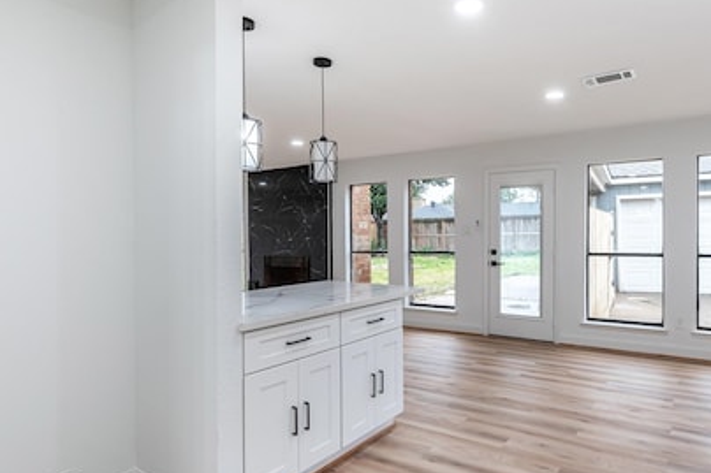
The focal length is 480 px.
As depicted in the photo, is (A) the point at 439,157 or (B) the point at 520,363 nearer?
(B) the point at 520,363

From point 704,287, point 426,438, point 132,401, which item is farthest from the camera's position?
point 704,287

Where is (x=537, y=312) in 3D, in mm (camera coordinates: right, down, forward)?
(2233, 918, 5565)

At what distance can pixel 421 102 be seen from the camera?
13.6ft

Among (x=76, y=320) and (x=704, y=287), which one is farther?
(x=704, y=287)

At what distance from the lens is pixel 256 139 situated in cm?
269

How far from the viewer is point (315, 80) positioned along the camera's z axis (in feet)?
12.0

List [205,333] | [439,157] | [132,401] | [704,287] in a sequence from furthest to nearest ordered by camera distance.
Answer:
[439,157] → [704,287] → [132,401] → [205,333]

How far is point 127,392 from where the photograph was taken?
99.5 inches

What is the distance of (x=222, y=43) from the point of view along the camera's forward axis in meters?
2.09

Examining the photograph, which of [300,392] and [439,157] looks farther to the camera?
[439,157]

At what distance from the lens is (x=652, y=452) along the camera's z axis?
261 cm

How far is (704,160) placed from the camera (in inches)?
173

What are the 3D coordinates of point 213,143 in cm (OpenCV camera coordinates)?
(-57, -39, 210)

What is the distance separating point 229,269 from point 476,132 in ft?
13.0

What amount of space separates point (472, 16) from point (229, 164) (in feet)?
4.78

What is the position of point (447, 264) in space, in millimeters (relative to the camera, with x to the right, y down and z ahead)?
(1296, 380, 6418)

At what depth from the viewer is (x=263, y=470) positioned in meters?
2.33

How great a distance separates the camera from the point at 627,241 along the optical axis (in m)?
4.93

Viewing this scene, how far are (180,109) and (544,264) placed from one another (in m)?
4.51

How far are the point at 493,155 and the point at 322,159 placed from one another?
3.17 meters

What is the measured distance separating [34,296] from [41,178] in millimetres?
503

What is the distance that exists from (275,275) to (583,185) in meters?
4.43
